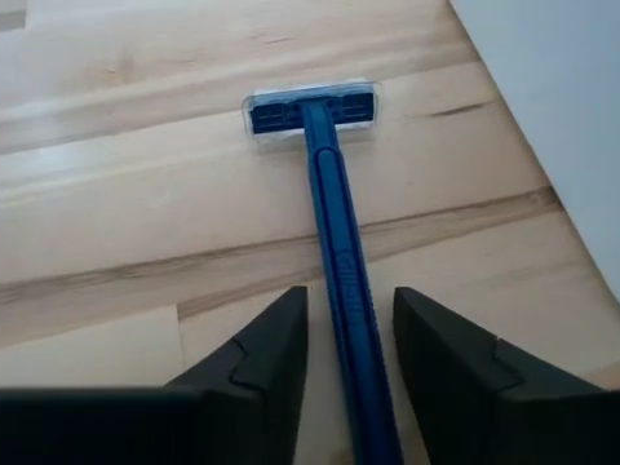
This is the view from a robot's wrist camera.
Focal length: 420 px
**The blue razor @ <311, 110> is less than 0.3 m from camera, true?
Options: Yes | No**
Yes

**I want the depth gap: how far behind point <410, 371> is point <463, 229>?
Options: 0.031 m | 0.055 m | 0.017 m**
0.031 m

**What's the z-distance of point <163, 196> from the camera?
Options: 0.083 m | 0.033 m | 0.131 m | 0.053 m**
0.131 m

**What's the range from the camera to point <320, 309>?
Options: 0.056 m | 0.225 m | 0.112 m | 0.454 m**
0.112 m

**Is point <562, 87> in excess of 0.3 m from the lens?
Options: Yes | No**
No

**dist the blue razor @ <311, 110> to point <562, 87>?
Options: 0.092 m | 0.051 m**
0.092 m

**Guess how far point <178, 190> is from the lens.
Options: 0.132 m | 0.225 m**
0.132 m

